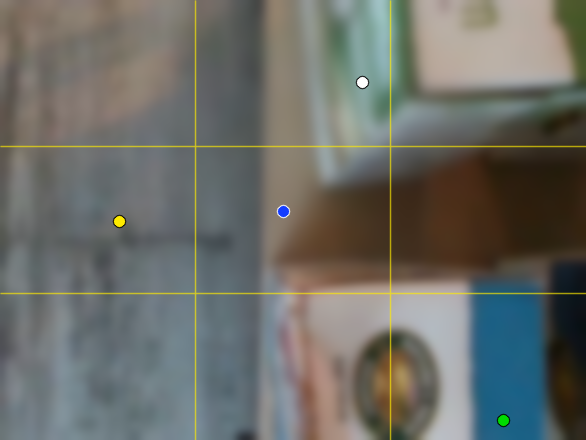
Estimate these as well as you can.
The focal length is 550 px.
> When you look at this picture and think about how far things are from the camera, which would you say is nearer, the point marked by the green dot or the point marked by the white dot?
The point marked by the green dot.
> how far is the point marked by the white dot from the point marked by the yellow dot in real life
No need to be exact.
29 cm.
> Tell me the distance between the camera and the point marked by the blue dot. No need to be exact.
34 cm.
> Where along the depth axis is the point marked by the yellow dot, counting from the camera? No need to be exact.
42 cm.
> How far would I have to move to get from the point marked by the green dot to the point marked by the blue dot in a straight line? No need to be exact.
22 cm.
